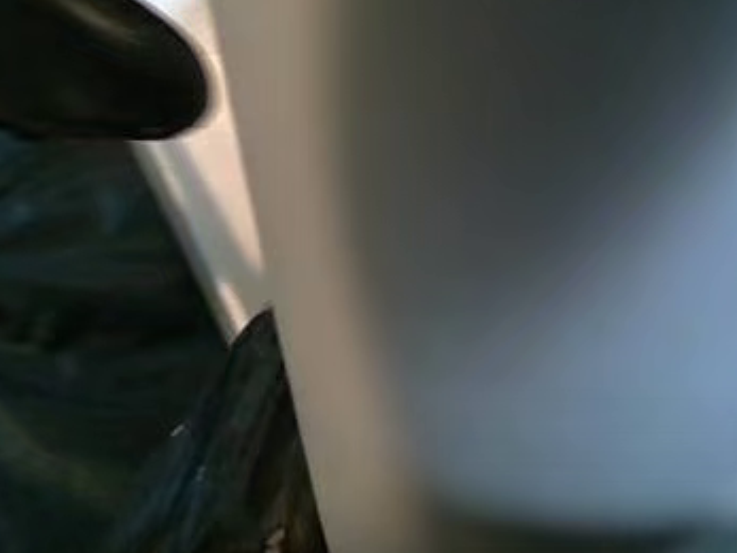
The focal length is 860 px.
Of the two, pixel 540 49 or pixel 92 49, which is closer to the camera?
pixel 540 49

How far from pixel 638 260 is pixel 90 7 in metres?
0.087

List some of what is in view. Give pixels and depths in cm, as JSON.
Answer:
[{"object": "leg", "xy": [612, 128], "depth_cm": 4.9}]

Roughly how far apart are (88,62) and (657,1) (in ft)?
0.291

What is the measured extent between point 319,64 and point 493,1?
1.2cm

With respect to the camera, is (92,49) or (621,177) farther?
(92,49)

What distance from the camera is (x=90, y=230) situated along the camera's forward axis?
257mm

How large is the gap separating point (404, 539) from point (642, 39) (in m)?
0.036

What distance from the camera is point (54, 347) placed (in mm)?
218

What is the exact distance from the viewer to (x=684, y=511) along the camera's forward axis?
0.055 meters

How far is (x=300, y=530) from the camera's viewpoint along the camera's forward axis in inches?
2.49

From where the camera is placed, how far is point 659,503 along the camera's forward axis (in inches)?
2.14

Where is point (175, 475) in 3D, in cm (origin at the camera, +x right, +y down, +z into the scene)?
(-1.4, 1.4, 6.6)

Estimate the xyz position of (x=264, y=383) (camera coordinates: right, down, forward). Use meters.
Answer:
(-0.008, 0.008, 0.070)

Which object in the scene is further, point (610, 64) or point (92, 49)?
point (92, 49)

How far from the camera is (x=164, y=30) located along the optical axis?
123 millimetres

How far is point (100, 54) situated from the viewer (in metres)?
0.115

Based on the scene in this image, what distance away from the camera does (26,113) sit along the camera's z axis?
0.378 ft
